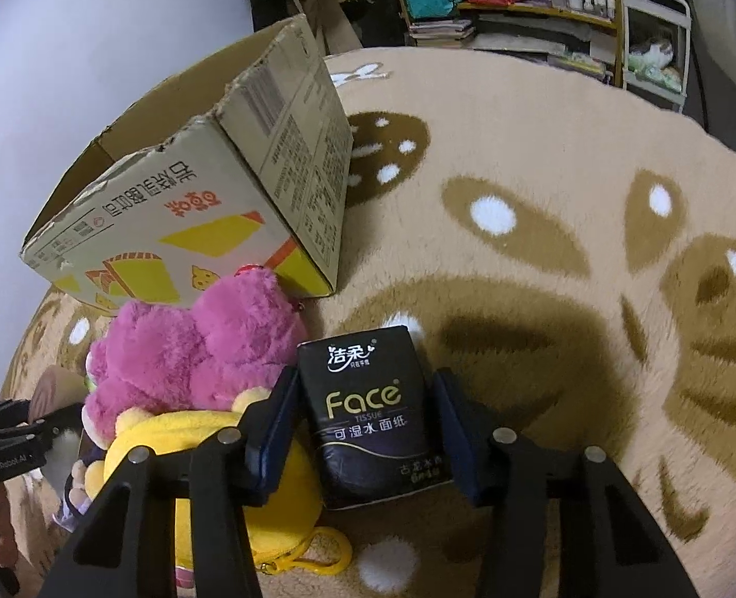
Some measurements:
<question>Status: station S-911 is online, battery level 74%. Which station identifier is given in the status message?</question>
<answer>The station identifier given is S-911.</answer>
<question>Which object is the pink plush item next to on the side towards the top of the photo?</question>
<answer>The pink plush item is next to the open cardboard box.</answer>
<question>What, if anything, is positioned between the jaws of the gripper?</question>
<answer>A black tissue pack.</answer>
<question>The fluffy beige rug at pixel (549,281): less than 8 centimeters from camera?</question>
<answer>Nope.</answer>
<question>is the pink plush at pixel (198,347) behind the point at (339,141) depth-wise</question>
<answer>Nope.</answer>
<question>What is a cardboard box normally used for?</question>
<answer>A cardboard box is normally used for packing, storing or transporting goods.</answer>
